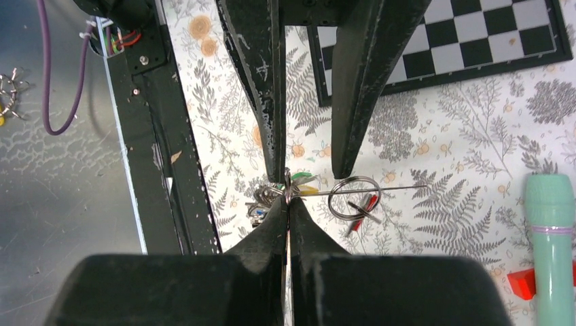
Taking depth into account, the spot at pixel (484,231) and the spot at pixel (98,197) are 59 cm apart.
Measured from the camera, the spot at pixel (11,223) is 53 cm away.
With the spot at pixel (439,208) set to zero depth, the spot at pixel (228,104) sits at 7 cm.
